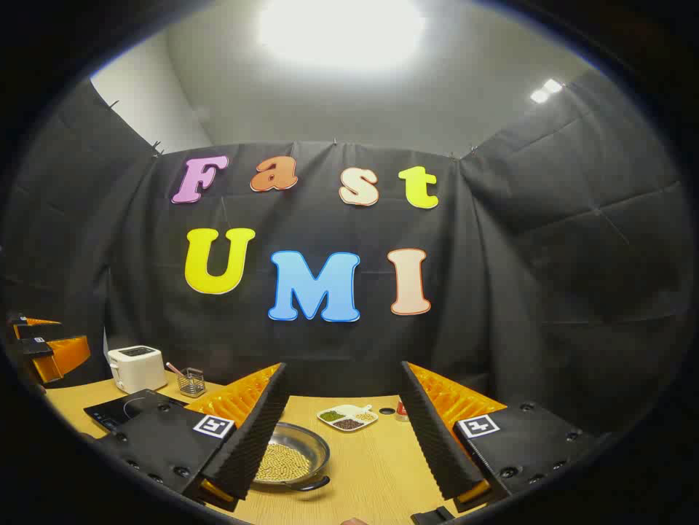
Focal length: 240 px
> Less than 30cm between the lens and the surface at (152, 243)? Yes or no?
No.
> Can you estimate how far the surface at (433, 241) is from the surface at (189, 132) (centimetres)?
265.8
> i need the depth for the surface at (232, 241)
Give it in centimetres.
90.2
> What distance separates the surface at (536, 187) from the camera (centimetres)?
57.4
> What's the camera's distance to the surface at (452, 278) (centimetres)?
91.3
> Estimate depth: the surface at (433, 241). Give it in centimetres.
97.4
